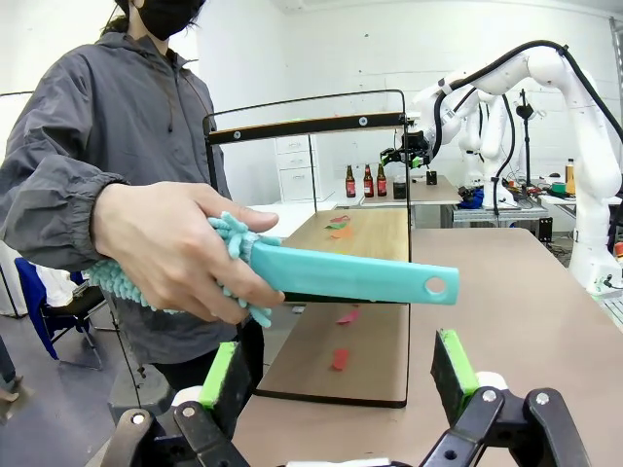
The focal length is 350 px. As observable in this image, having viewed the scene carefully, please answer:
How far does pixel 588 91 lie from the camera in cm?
64.8

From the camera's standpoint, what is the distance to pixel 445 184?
2589mm

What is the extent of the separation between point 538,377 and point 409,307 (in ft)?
0.860

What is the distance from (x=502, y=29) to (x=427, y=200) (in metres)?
2.490

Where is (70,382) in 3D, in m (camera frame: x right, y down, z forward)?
(-1.399, 0.821, 1.562)

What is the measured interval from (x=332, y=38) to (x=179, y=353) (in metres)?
3.653

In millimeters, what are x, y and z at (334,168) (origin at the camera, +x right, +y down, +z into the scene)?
(194, -702, 3457)

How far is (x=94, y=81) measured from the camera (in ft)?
1.283

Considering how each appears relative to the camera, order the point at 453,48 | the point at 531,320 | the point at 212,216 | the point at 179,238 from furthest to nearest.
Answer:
the point at 453,48, the point at 531,320, the point at 212,216, the point at 179,238

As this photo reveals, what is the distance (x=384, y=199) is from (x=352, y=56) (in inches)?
79.35

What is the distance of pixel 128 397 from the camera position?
1.452m

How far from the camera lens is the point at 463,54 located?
308.5 centimetres

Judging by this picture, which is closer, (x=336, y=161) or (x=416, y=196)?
(x=416, y=196)

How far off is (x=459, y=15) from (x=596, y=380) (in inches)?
150.15

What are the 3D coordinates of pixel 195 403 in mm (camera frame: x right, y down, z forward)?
(-35, 48, 92)

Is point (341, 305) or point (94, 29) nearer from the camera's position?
point (341, 305)

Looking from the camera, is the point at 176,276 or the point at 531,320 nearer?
the point at 176,276

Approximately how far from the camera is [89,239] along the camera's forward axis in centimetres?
23.1

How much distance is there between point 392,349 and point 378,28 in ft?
11.898

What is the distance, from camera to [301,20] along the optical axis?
10.983 feet

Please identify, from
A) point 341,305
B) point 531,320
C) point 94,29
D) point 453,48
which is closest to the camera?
point 531,320

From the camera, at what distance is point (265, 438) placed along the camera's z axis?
36.8 cm

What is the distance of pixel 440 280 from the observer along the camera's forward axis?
8.47 inches
